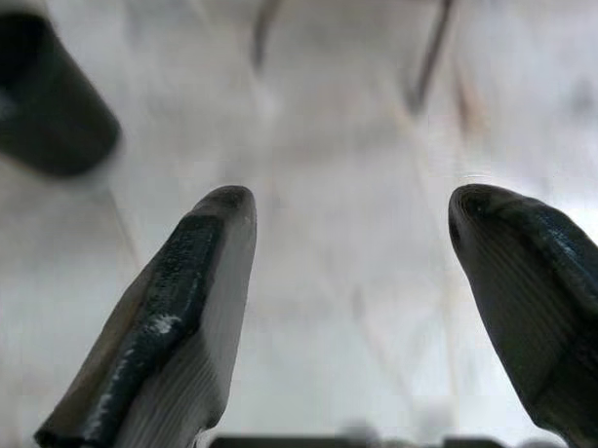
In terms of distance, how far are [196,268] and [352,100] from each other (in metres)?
0.854

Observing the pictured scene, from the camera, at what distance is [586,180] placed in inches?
30.35

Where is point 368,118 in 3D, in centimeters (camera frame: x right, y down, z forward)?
(14.7, -22.6, 84.4)

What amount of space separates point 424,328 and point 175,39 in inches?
34.48

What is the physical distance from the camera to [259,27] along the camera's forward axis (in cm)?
95.1

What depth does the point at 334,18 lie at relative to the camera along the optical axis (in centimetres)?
92.9

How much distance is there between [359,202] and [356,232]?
0.063m

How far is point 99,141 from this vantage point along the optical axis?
0.906 m

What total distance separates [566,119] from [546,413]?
92.5 cm

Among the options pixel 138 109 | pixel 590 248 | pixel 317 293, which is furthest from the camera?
pixel 138 109

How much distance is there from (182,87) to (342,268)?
0.559 metres

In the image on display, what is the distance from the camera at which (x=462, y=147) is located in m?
0.808

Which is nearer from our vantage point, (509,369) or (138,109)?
(509,369)

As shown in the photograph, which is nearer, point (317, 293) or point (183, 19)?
point (317, 293)

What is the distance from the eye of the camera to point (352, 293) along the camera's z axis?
0.752 m

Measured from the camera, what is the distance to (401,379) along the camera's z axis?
682mm

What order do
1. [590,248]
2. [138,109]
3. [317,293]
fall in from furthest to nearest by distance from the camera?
[138,109] > [317,293] > [590,248]

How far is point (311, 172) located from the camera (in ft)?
2.711

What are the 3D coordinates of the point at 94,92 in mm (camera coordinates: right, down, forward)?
(-471, -305, 917)

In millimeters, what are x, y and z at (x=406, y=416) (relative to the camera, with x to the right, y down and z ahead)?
(178, 319, 663)

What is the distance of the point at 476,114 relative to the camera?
82.3 centimetres

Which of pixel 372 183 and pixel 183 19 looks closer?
pixel 372 183

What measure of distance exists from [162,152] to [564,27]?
91.2 centimetres
